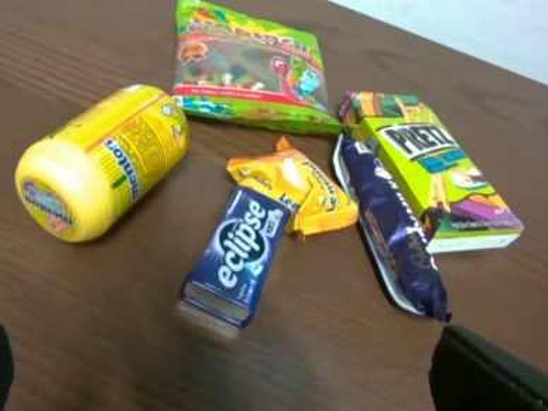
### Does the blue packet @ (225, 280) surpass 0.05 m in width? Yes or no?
No

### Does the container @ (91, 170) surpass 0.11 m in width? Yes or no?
No

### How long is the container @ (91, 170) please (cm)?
Approximately 10.0 cm

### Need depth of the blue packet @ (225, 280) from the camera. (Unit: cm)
Approximately 23.6 cm

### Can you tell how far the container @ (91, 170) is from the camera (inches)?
Approximately 8.7 in

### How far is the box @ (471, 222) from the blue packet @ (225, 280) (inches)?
Approximately 7.1 in

